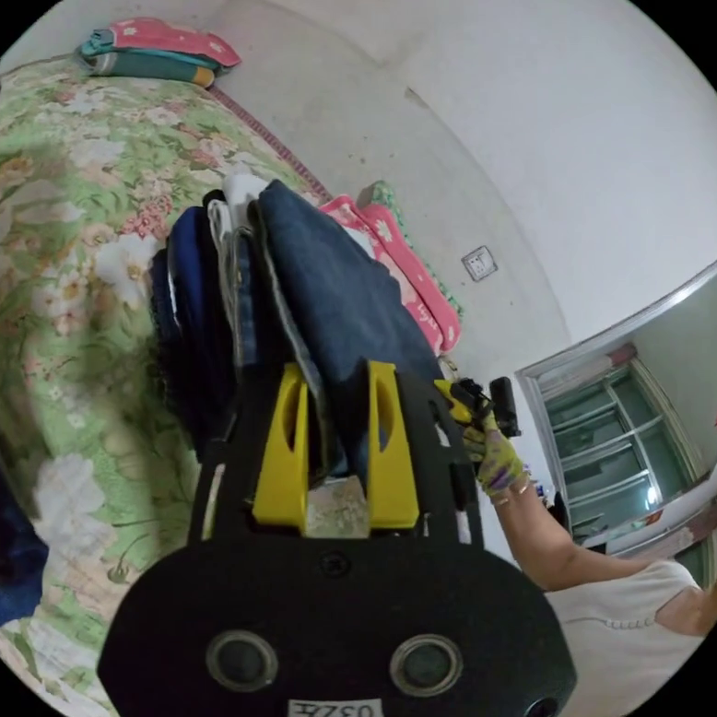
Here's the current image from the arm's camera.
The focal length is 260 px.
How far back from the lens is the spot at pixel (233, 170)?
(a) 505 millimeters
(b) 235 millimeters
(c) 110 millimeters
(a) 505 millimeters
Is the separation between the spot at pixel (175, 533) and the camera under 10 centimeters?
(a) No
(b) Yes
(a) No
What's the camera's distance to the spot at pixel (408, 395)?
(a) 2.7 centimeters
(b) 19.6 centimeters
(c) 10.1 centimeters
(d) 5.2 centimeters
(c) 10.1 centimeters
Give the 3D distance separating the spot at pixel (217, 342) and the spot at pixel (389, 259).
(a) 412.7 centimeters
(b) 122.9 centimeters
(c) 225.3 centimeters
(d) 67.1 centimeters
(d) 67.1 centimeters
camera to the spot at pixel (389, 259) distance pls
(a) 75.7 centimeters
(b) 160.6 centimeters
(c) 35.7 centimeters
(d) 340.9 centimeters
(a) 75.7 centimeters
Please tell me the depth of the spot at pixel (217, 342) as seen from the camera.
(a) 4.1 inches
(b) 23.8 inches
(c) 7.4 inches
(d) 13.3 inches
(c) 7.4 inches
